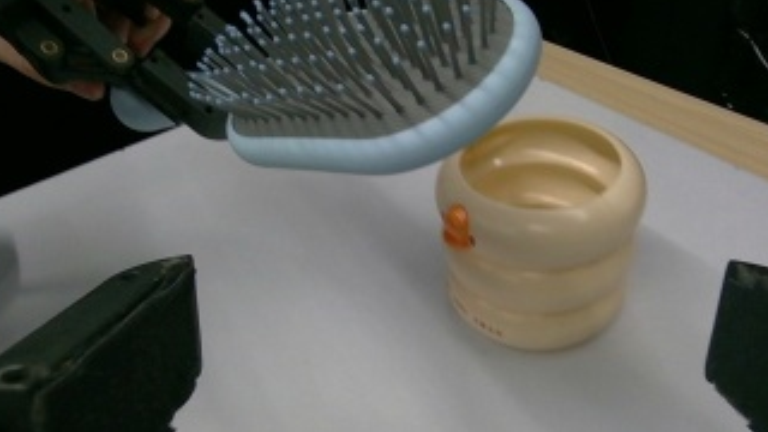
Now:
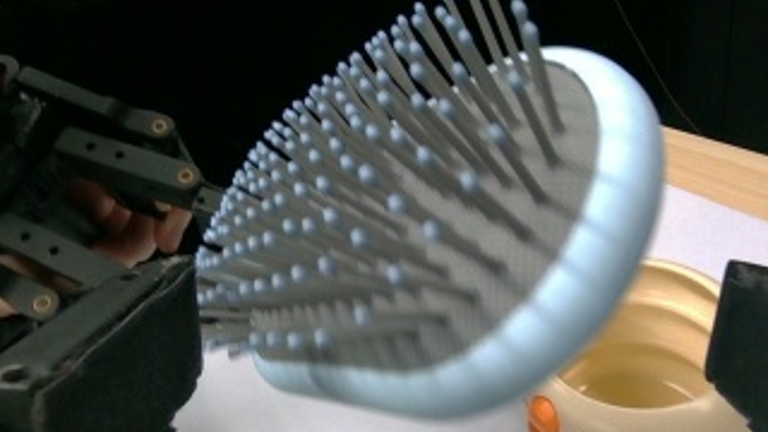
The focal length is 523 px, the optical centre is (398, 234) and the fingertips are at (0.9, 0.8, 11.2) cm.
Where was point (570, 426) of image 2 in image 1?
[476, 225]
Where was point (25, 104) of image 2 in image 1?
out of view
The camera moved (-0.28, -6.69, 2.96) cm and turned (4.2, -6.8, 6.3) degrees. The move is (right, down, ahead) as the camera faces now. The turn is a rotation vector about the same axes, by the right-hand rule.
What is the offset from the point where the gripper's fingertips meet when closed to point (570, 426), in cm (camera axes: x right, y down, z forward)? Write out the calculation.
In image 1: (476, 225)
Lens distortion: small
Without the rotation = (476, 225) rotated by (-4.2, 6.8, -6.3) degrees = (542, 251)
Parallax in y = 251 - 426 = -175 px
Pixels from centre = 251 - 234 = 17 px
Depth = (focal length · move down - pixels from centre · move ahead) / parallax = (523 · (-6.69) - 17 · 2.96) / (-175) = (-3498.87 - 50.32) / (-175) = -3549.19 / (-175) = 20.3 cm
Right of the camera = (x - centre x) · depth / focal length = (570 - 398) · 20.3 / 523 = 6.7 cm
Down from the camera = (y - centre y) · depth / focal length = (426 - 234) · 20.3 / 523 = 7.5 cm
Offset = (right, down, depth) - fingertips = (6.7, 7.5, 20.3) - (0.9, 0.8, 11.2) = (5.8, 6.7, 9.1) cm
Would closing now pinch that exact spot? no
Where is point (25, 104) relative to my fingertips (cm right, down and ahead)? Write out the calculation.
In image 1: out of view, so can't triangulate
Estimated depth ≈ 17.3 cm
Right of the camera ≈ -12.5 cm
Down from the camera ≈ -4.4 cm
Offset = (right, down, depth) - fingertips = (-12.5, -4.4, 17.3) - (0.9, 0.8, 11.2) = (-13.4, -5.2, 6.1) cm
Would closing now pinch that exact spot? no
